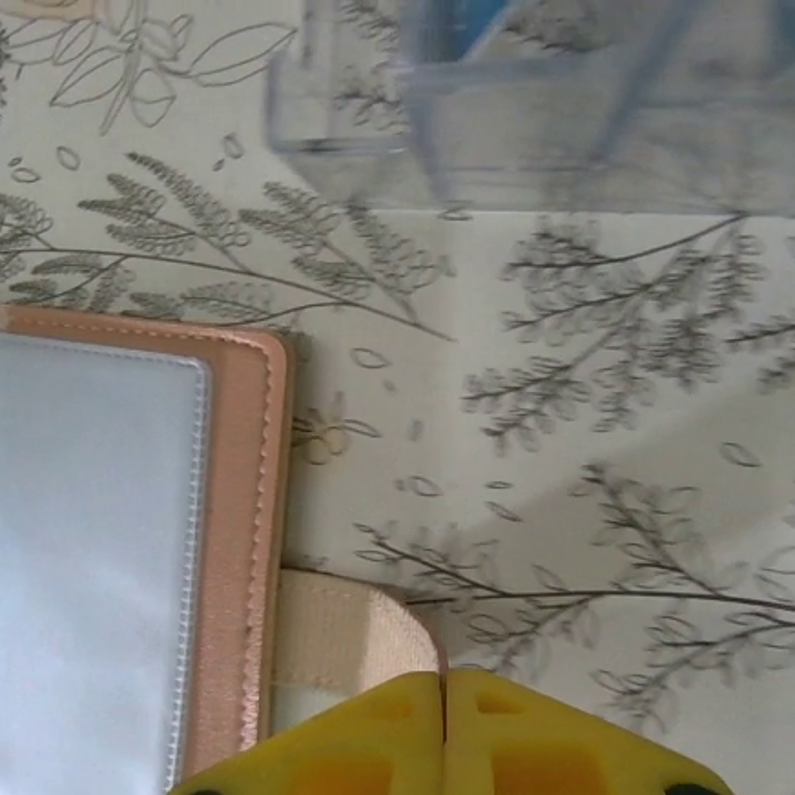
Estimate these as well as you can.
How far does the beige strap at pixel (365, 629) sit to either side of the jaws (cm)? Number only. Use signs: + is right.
-1.3
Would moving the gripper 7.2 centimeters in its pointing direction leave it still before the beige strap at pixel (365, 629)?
no
